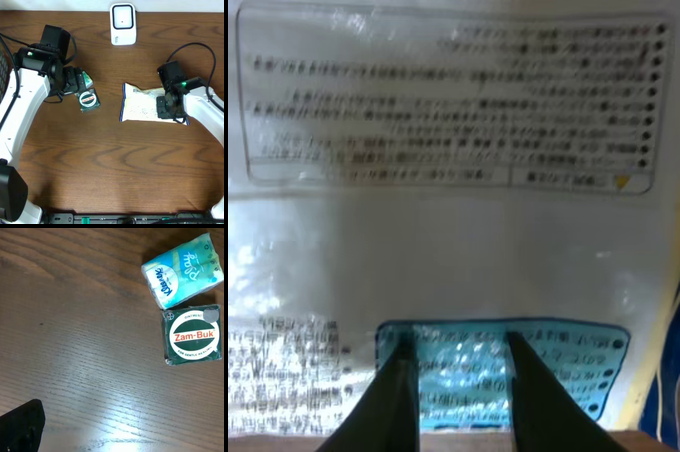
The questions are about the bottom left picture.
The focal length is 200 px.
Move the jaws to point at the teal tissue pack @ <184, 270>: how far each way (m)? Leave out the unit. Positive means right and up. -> 0.045, 0.046
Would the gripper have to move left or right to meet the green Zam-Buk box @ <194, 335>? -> right
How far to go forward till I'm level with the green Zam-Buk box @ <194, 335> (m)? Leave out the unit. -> 0.133
